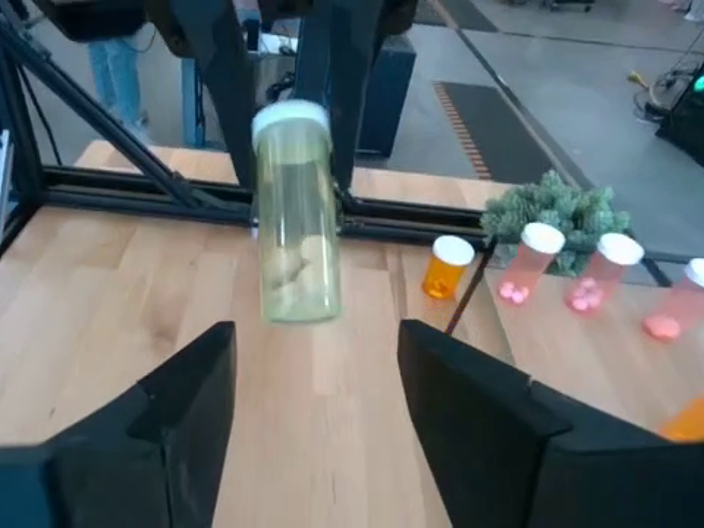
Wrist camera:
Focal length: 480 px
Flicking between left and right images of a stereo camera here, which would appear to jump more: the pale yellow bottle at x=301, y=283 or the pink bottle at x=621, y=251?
The pale yellow bottle.
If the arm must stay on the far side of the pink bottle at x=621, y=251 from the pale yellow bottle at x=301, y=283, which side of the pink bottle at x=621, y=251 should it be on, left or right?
Right.
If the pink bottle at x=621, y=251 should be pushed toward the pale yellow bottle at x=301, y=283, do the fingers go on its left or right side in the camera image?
Right.
